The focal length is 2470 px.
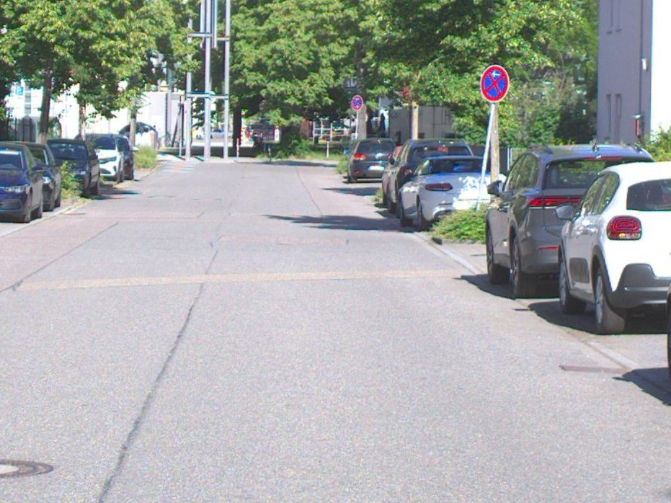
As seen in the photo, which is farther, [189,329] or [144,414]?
[189,329]

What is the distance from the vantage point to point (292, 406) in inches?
603

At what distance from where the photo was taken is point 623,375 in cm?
1833

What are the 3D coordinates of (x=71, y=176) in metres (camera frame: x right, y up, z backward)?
(-5.59, 1.56, -52.16)

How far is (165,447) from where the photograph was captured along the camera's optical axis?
12.9 meters

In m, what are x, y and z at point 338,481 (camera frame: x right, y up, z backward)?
(0.01, -1.08, -11.77)

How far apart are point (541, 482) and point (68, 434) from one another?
2923 millimetres

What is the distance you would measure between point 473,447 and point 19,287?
1410 centimetres

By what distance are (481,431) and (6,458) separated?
310cm

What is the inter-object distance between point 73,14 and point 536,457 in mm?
42630

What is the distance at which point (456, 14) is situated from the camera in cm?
4054

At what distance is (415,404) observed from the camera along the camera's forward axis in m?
15.6

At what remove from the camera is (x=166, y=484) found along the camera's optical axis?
11510 millimetres

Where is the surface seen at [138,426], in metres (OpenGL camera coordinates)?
(-1.13, -0.99, -14.11)

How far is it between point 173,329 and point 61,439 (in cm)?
817

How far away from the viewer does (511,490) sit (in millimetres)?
11685

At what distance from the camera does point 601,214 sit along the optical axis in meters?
23.6

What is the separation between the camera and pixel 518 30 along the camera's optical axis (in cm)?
4066

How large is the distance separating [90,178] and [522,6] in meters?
19.3
